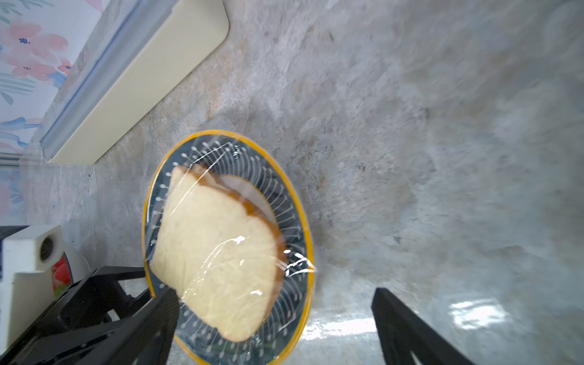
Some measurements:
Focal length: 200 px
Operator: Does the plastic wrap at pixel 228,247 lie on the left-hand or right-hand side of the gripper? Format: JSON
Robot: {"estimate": "left"}
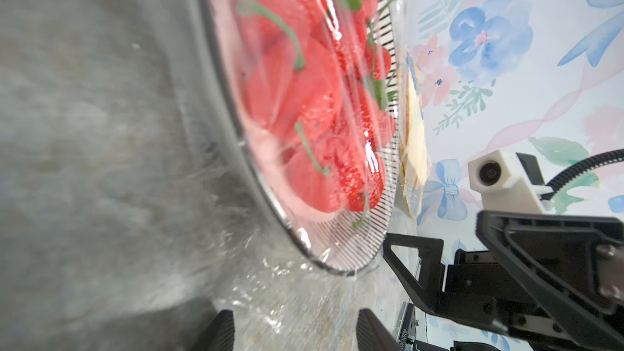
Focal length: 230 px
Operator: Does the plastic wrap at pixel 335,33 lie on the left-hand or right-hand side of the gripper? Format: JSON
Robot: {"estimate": "right"}
